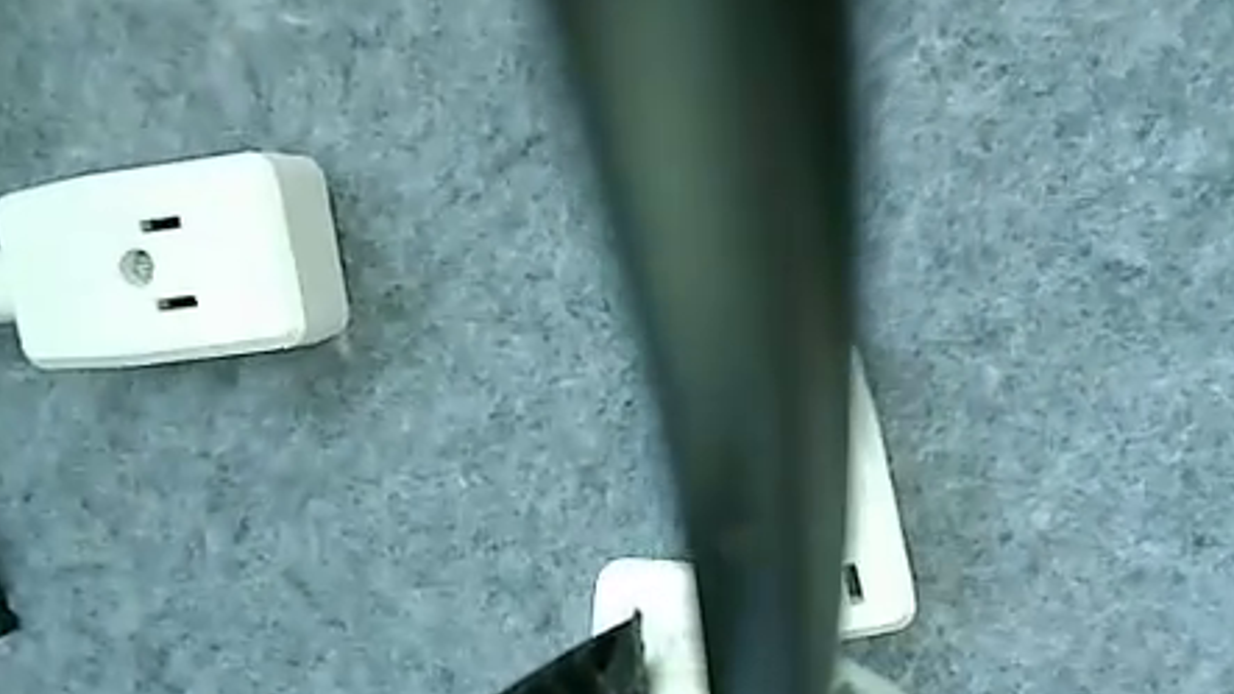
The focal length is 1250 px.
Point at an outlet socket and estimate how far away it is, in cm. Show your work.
Position in the image: (160, 266)
Endpoints: (143, 168), (167, 364)
Size in pixels = sqrt((167 - 143)^2 + (364 - 168)^2) = 197 px
Physical size: about 2.9 cm
Depth = focal length * physical size / size in pixels = 1250 * 2.9 / 197 = 18.4 cm
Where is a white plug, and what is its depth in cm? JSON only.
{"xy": [876, 547], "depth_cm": 20.1}
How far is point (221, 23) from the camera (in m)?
0.201
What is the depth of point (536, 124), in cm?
20.0
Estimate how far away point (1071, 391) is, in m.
0.203
